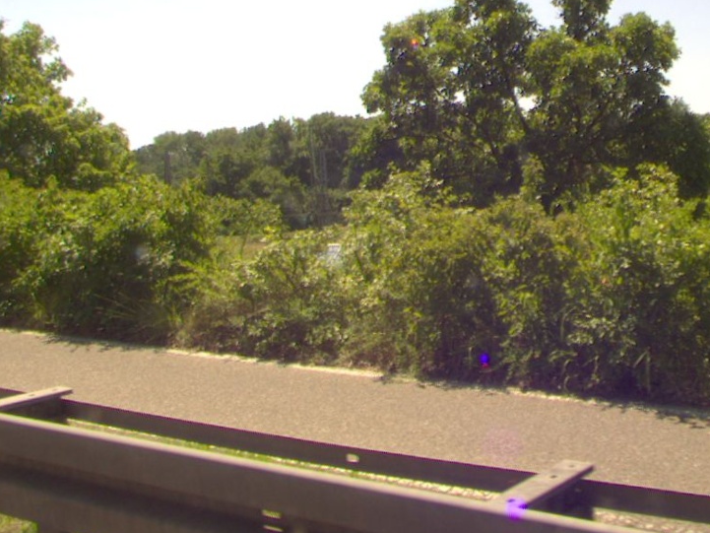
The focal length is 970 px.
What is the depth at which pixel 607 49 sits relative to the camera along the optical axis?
12295mm

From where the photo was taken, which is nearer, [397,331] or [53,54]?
[397,331]

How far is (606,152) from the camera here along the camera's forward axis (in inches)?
479

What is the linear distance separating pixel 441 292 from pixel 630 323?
138 cm

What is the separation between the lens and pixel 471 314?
6.80 meters

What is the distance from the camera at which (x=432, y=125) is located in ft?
42.1

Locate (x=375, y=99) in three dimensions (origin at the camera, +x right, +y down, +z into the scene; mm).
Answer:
(324, -2379, 14249)

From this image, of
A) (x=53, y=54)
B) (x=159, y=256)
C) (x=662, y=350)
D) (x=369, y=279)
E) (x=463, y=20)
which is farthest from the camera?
(x=53, y=54)

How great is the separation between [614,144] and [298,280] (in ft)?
23.7

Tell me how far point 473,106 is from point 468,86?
41 cm

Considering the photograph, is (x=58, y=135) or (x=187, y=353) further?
(x=58, y=135)

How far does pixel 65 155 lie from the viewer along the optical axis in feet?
52.6

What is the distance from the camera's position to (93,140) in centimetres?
1683

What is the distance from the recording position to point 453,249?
22.4 ft

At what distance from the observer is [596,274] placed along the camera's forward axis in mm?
6325

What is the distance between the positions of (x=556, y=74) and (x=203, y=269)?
4.91 m

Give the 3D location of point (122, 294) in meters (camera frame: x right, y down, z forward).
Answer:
(-2.06, 0.22, 8.97)

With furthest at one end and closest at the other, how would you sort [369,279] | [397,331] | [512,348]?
1. [369,279]
2. [397,331]
3. [512,348]

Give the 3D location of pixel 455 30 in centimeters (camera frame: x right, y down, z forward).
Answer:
(138, -308, 1288)

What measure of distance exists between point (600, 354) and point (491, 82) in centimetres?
738

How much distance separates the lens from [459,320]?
682 cm

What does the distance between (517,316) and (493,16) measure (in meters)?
7.77
